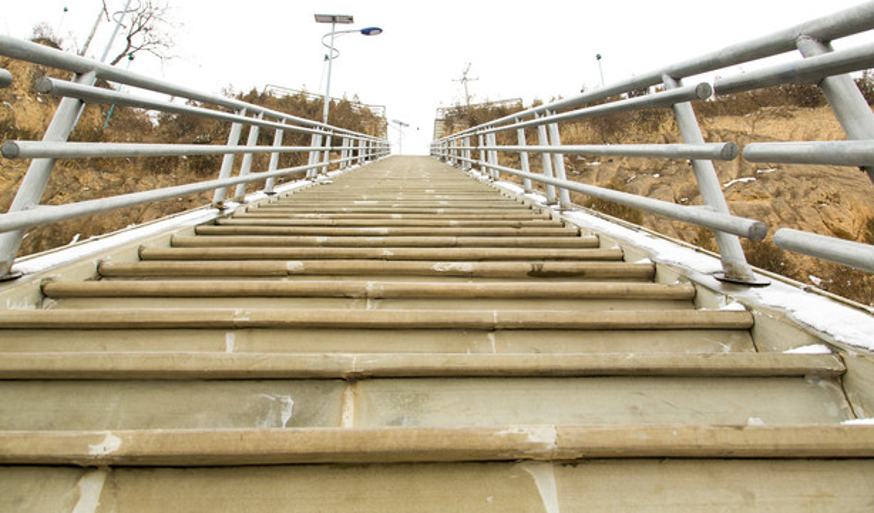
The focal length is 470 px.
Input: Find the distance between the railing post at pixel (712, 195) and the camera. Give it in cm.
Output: 245.0 cm or so.
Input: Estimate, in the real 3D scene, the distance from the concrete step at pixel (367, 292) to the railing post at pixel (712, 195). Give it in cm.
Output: Straight line: 186.3 cm.
